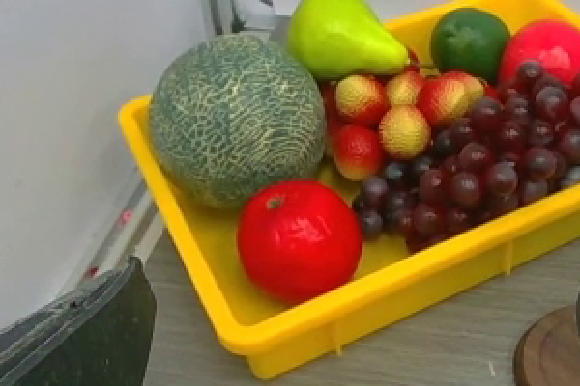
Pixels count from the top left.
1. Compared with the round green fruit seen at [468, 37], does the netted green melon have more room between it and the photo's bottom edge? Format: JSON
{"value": "no"}
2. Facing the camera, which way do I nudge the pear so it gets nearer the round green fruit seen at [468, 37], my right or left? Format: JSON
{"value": "left"}
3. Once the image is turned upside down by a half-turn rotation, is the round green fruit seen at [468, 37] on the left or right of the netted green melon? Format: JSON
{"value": "left"}
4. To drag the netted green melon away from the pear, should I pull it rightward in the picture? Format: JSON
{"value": "no"}
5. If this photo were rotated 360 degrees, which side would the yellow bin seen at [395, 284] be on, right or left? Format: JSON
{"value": "right"}
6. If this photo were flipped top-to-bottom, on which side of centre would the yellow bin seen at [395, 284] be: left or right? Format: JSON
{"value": "right"}
